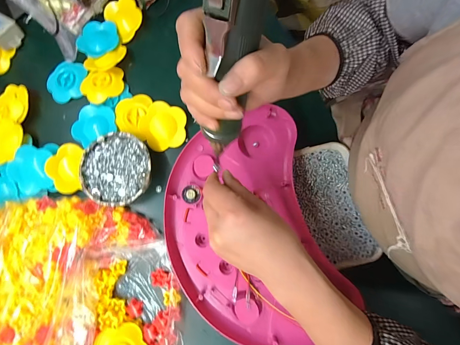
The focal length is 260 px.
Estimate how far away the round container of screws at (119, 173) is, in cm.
41.2
